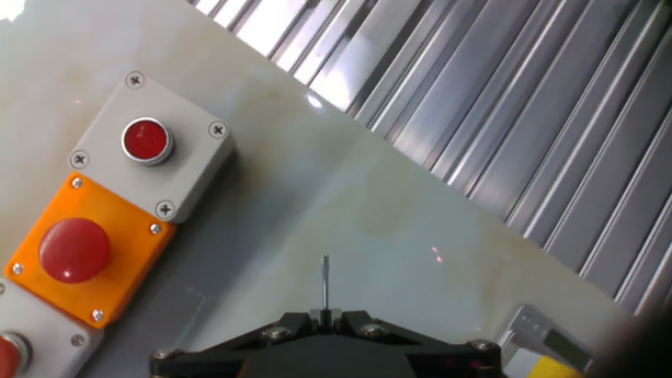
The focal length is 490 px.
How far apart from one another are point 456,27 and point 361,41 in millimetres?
88

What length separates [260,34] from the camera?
1.383 ft

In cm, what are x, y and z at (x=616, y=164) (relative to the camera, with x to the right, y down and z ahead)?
(25.2, -2.2, 44.8)

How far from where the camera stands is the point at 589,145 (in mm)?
448

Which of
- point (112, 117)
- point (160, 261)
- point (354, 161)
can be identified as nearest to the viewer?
point (112, 117)

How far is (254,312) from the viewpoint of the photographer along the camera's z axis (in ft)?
1.295

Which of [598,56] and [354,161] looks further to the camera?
[598,56]

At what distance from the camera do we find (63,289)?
12.54 inches

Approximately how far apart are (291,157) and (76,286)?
0.182 meters

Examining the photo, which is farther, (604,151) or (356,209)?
(604,151)

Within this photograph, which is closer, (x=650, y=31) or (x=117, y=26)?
(x=117, y=26)

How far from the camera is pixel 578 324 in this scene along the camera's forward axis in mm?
424

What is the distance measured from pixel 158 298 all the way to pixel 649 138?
1.476 ft

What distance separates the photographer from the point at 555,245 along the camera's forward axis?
0.433 metres

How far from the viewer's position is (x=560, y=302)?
425mm

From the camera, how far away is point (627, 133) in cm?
45.3

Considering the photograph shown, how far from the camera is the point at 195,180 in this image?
0.320 m

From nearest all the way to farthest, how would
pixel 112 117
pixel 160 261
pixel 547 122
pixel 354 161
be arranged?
pixel 112 117 < pixel 160 261 < pixel 354 161 < pixel 547 122

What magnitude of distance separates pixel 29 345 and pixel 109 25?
0.819ft

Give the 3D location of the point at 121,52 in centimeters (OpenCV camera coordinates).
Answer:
(-17.5, -11.2, 40.4)

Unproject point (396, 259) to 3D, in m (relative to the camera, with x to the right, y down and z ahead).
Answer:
(0.050, 0.058, 0.412)

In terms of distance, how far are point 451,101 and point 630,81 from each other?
0.174 meters

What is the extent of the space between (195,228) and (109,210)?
8.1 centimetres
